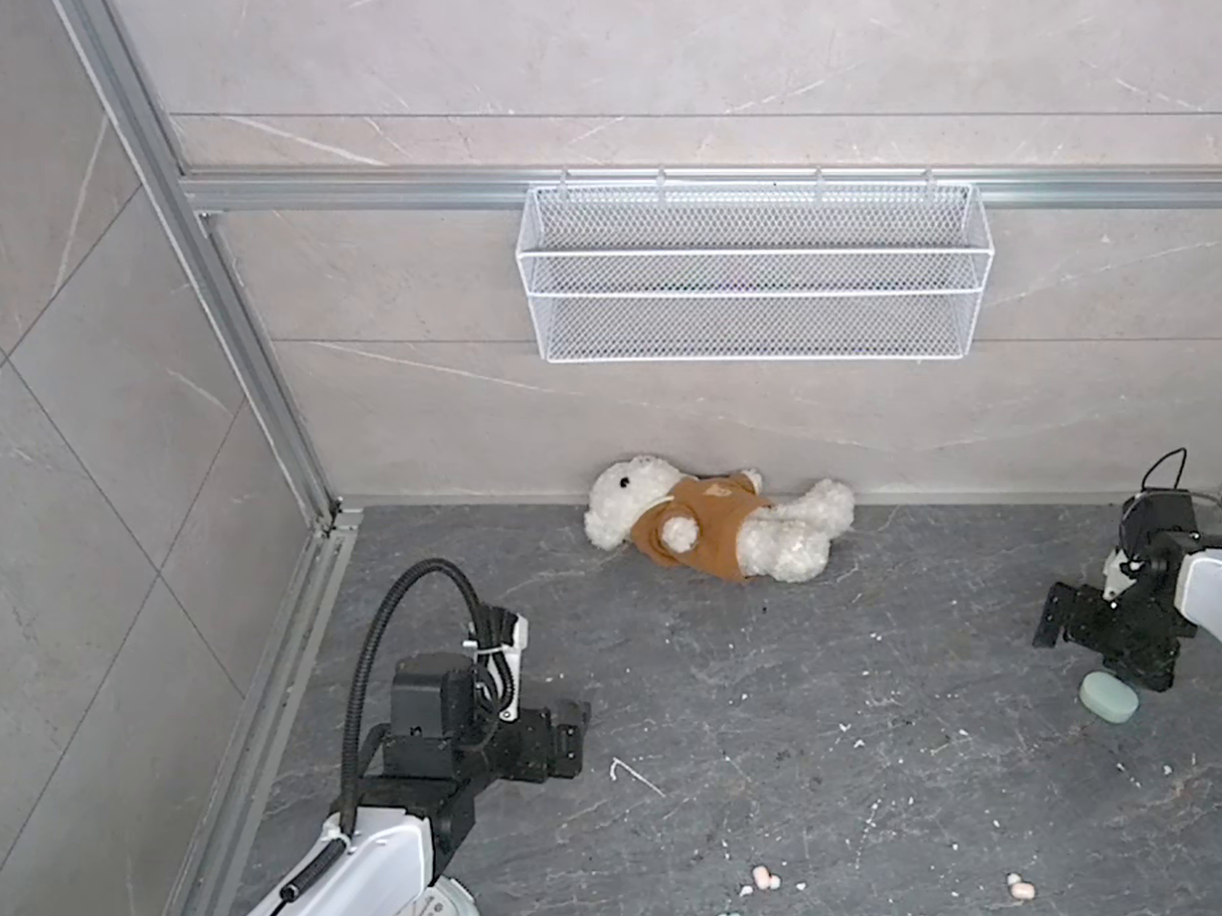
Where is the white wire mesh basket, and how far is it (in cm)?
(756, 283), 95.9 cm
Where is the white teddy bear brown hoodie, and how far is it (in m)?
(723, 520), 1.092 m
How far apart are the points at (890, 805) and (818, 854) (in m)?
0.092
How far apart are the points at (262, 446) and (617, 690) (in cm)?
52.7
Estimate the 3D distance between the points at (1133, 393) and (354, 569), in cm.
96.6
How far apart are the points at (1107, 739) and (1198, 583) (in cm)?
30.3
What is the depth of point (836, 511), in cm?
114.3
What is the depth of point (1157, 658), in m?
0.956
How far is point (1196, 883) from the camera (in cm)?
91.6
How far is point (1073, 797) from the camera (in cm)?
97.3
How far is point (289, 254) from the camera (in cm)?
100.8
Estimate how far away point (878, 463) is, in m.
1.228
